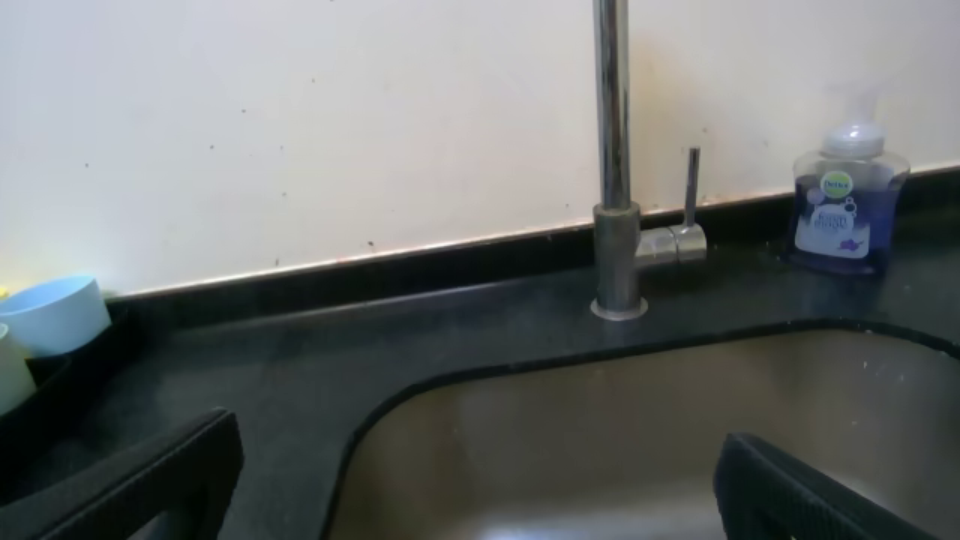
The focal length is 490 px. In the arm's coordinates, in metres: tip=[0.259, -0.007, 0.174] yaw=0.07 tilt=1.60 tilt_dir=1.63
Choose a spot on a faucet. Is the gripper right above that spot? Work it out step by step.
Faucet: pixel (609, 150)
Spot straight below the gripper: below the image
Error right in the image ≈ 0.093 m
Error up in the image ≈ 0.311 m
Image right, in the arm's axes = (cos(yaw), sin(yaw)) = (cos(0.07), sin(0.07)) = (0.998, 0.070)
Image up, in the arm's axes = (-sin(yaw), cos(yaw)) = (-0.070, 0.998)
Move = error right * image right + error up * image up = 0.093 * (0.998, 0.070) + 0.311 * (-0.070, 0.998) = (0.071, 0.317) m
Goal = tip + move = (0.259, -0.007) + (0.071, 0.317) = (0.330, 0.310) m
Distance to move = sqrt(0.071^2 + 0.317^2) = 0.325 m
Lined up (within 0.02 m)? 0.325 >= 0.02, so no
